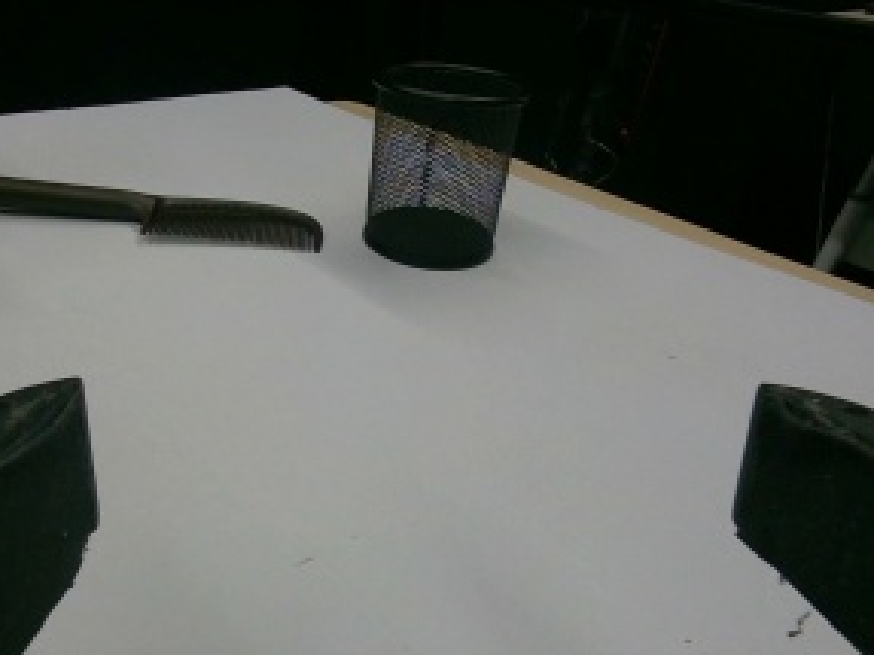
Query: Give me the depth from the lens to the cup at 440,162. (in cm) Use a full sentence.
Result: In camera coordinates, the cup at 440,162 has a depth of 35.8 centimetres.
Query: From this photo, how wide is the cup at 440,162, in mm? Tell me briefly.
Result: The breadth of the cup at 440,162 is about 75 millimetres.
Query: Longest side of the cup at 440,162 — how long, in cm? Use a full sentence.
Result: The maximum extent of the cup at 440,162 is roughly 12.1 centimetres.
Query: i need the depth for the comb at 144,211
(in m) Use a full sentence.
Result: From where the picture was taken, the comb at 144,211 is about 0.404 metres away.
